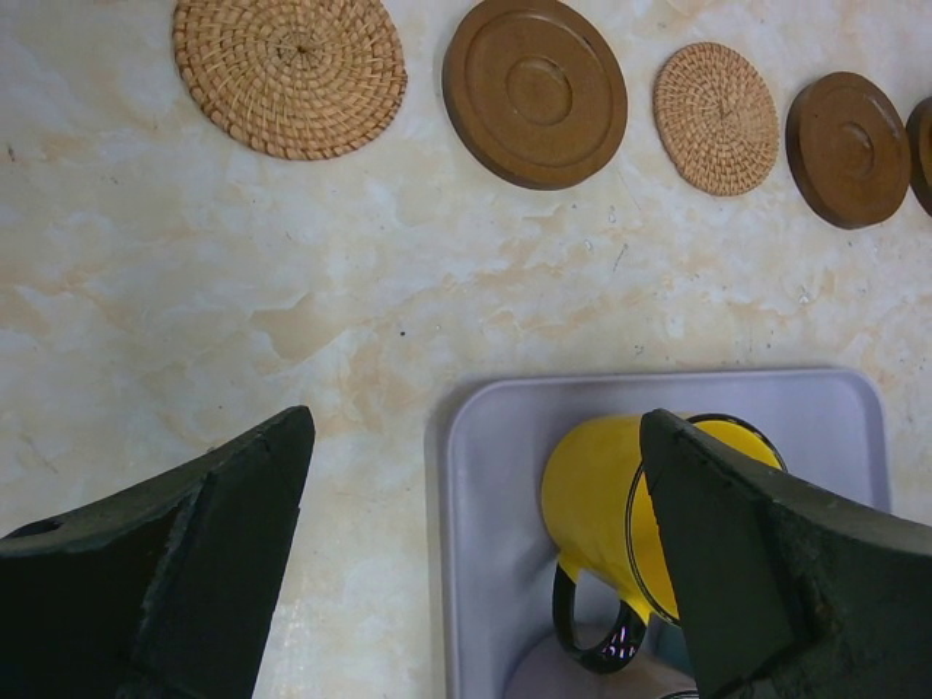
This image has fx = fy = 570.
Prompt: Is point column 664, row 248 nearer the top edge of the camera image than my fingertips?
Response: yes

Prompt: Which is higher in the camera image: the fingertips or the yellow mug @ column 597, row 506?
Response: the fingertips

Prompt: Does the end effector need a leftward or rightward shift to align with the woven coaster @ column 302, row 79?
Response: left

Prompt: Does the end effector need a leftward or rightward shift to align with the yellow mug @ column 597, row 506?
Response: right

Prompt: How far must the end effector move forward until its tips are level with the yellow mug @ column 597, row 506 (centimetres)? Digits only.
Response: 2.5

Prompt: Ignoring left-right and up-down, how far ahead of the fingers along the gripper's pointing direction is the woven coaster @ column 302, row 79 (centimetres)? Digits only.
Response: 19.4

